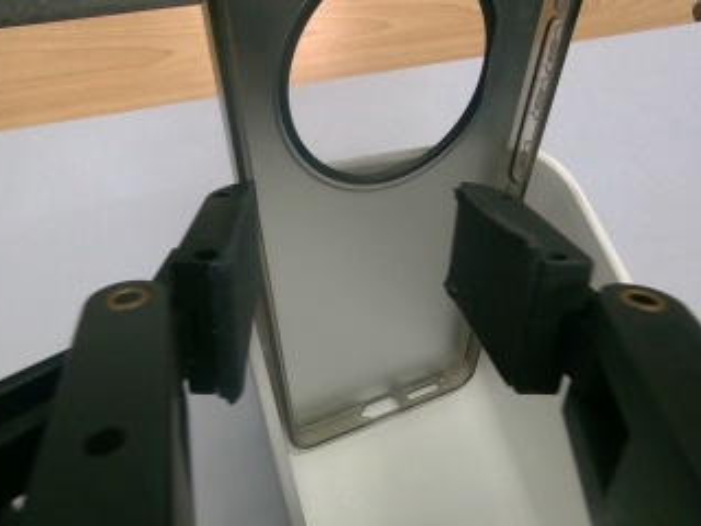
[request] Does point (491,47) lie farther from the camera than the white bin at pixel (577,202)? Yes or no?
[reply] no
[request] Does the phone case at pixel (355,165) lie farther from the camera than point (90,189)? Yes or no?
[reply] no
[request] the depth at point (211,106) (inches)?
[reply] 9.6 inches, roughly.
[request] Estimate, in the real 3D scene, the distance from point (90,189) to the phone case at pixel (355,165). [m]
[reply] About 0.151 meters.
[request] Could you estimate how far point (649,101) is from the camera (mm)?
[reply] Roughly 293 millimeters from the viewpoint.
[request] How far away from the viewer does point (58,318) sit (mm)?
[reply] I'd say 186 millimeters.
